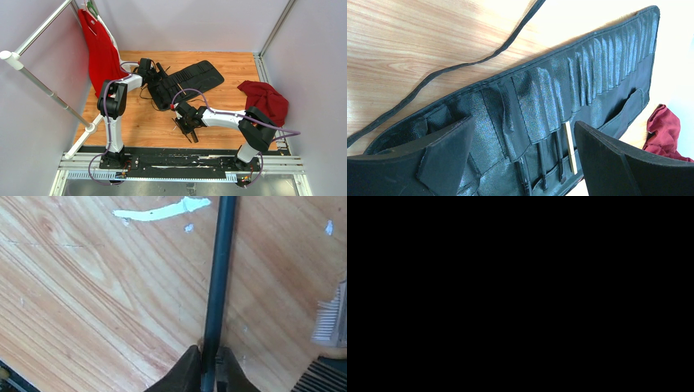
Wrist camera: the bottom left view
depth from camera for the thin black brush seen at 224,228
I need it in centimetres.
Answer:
12.6 centimetres
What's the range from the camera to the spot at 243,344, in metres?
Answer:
0.145 metres
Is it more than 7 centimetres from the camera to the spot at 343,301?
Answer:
Yes
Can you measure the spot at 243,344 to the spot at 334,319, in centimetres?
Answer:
3.5 centimetres
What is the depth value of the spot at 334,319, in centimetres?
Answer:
12.8 centimetres
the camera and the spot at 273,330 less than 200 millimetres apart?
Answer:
Yes
